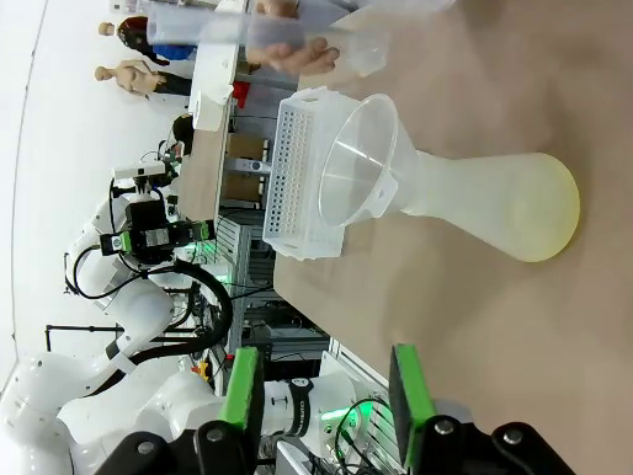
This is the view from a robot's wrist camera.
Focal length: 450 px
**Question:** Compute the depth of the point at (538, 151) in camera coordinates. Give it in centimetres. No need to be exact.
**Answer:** Estimated at 41cm.

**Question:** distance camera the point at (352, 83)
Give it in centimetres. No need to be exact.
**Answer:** That's 76cm.

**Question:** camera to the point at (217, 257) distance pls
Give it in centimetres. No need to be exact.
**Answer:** Estimated at 211cm.

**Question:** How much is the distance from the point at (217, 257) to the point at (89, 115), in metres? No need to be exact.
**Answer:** They're about 3.03m apart.

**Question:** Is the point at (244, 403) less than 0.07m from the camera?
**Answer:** No.

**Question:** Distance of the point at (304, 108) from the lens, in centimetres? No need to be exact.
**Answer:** About 85cm.

